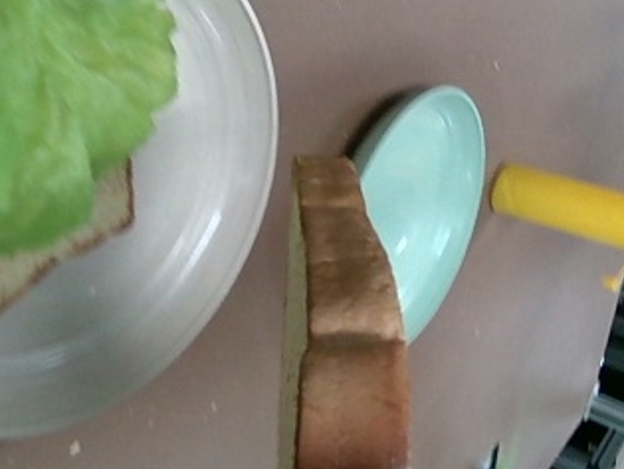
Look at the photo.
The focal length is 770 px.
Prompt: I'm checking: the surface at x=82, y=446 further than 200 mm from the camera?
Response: Yep

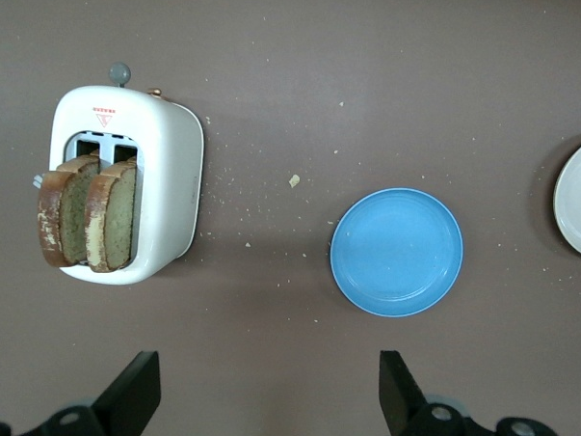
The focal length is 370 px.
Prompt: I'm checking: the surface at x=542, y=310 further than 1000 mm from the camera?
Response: Nope

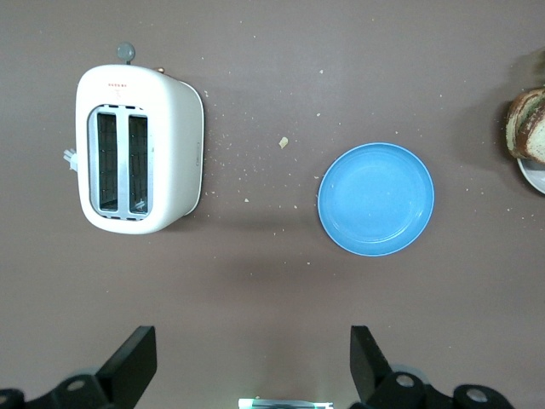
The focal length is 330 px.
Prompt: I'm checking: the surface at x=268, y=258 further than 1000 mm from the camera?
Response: Nope

